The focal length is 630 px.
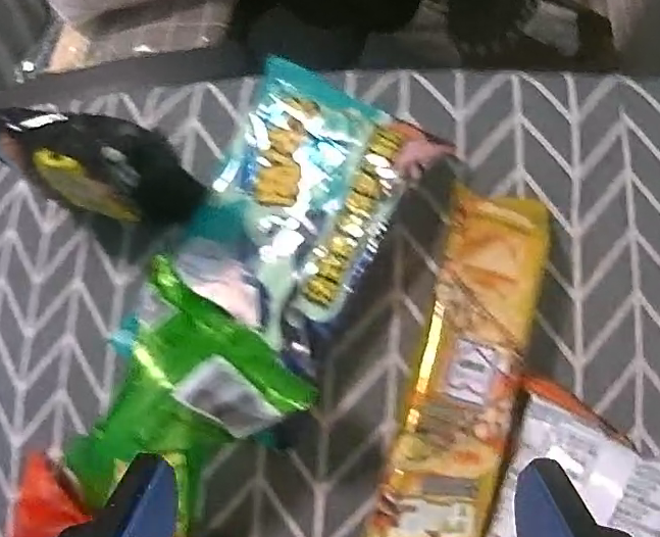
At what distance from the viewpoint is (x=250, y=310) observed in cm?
27.3

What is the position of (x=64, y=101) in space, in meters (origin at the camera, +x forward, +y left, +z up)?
(0.356, 0.163, 0.105)

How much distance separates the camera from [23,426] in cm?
29.8

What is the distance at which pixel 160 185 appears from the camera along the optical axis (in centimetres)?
28.9

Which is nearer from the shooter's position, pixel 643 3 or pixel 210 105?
pixel 210 105

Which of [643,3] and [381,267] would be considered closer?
[381,267]

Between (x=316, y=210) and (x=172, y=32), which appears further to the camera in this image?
(x=172, y=32)

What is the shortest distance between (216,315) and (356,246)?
7.6 centimetres

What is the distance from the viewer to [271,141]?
0.965ft

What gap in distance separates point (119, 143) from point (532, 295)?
18.5 cm

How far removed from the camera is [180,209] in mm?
304

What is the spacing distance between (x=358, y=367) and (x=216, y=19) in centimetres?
44.0

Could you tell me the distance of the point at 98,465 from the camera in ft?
0.773

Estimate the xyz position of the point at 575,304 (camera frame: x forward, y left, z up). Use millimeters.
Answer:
(276, -113, -16)

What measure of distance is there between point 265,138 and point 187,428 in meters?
0.141

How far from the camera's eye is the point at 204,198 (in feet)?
0.968

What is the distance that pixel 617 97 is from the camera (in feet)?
0.978
